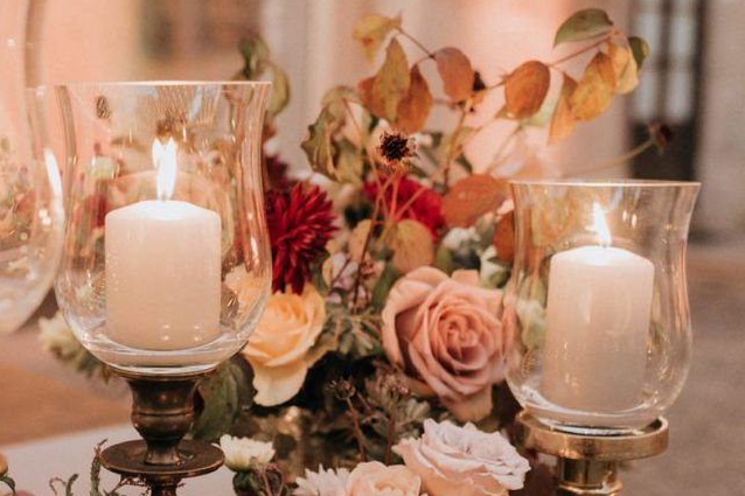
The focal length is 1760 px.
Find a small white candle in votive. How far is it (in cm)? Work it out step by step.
Position in the image: (164, 269)
Opposite edges: (164, 348), (171, 140)
Apparent span = √((171 - 164)² + (348 - 140)²) = 208 px
Actual span ≈ 11.9 cm
Depth = focal length · actual span / apparent span = 1760 · 11.9 / 208 = 100.7 cm
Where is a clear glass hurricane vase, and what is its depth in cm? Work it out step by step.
Position in the image: (164, 222)
Opposite edges: (164, 84), (164, 374)
Apparent span = 374 - 84 = 290 px
Actual span ≈ 16.7 cm
Depth = focal length · actual span / apparent span = 1760 · 16.7 / 290 = 101.4 cm
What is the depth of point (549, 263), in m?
1.160
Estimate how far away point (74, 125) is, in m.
1.022
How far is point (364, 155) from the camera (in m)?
1.365
